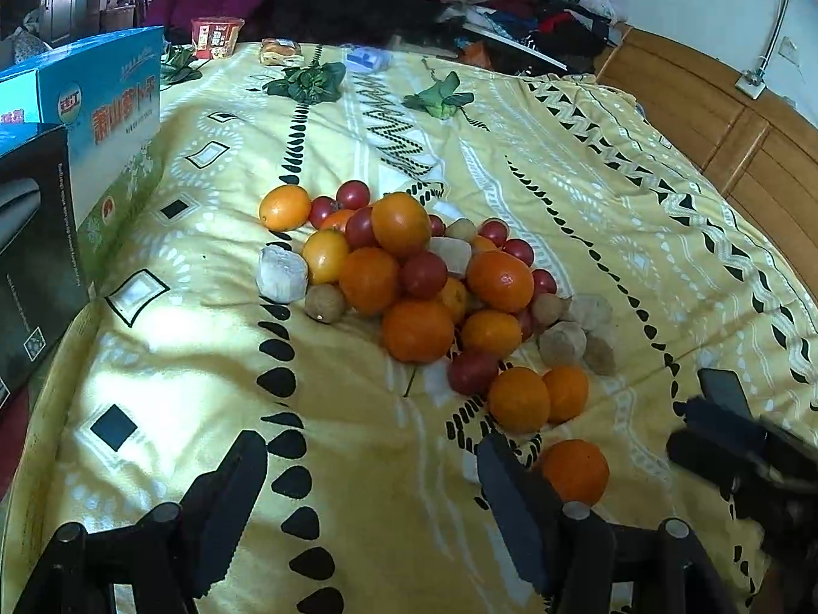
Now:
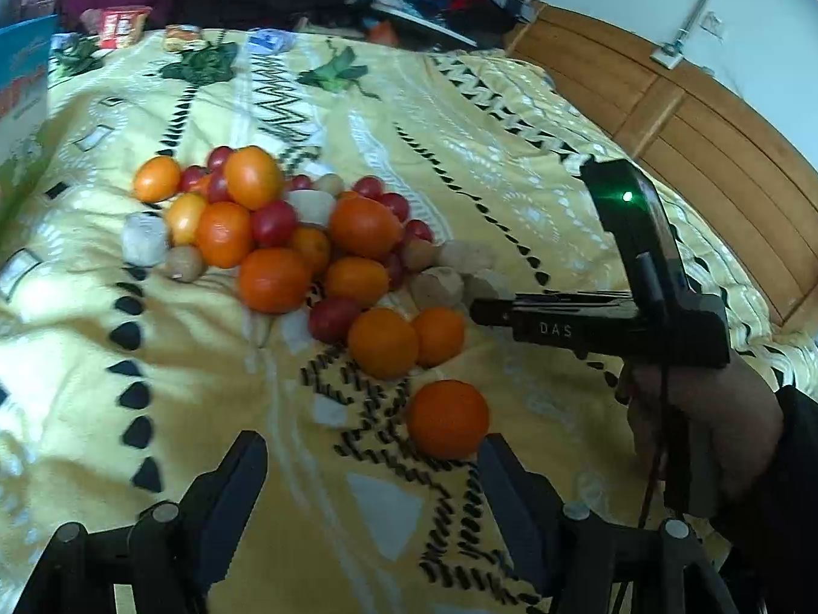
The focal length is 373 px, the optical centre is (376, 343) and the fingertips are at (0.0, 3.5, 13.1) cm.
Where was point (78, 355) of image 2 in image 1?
[225, 400]
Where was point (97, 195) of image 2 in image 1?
[221, 219]
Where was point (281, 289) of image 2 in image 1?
[428, 342]
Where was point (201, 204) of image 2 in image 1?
[341, 244]
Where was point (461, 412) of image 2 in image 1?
[585, 470]
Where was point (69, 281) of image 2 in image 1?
[206, 316]
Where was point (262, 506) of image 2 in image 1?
[409, 556]
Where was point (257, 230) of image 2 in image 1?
[407, 281]
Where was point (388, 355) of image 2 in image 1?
[525, 412]
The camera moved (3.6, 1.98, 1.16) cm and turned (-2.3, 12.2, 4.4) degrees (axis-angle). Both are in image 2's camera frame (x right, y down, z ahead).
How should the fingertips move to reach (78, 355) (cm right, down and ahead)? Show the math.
Same point in image 1: (225, 400)
Lens distortion: noticeable, but triangulation still works here
With the camera's turn undone = (225, 400) rotated by (2.3, -12.2, -4.4) degrees = (129, 407)
Shift in y = 407 - 355 = 52 px
Pixels from centre = 407 - 343 = 64 px
Depth = (focal length × move down - pixels from centre × move ahead) / shift = (373 × 1.98 - 64 × 1.16) / 52 = (738.54 - 74.24) / 52 = 664.3 / 52 = 12.8 cm
Right of the camera ≈ -13.4 cm
Down from the camera ≈ 0.6 cm
From the fingertips = (right, down, depth) - fingertips = (-13.4, 0.6, 12.8) - (0.0, 3.5, 13.1) = (-13.4, -2.9, -0.3) cm
Would the fingertips close on that exact spot? no
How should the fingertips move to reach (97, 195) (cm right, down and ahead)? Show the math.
Same point in image 1: (221, 219)
Lens distortion: too large to triangulate
Estimated depth ≈ 20.3 cm
Right of the camera ≈ -20.7 cm
Down from the camera ≈ -11.0 cm
From the fingertips = (right, down, depth) - fingertips = (-20.7, -11.0, 20.3) - (0.0, 3.5, 13.1) = (-20.7, -14.5, 7.2) cm
Would the fingertips close on that exact spot? no
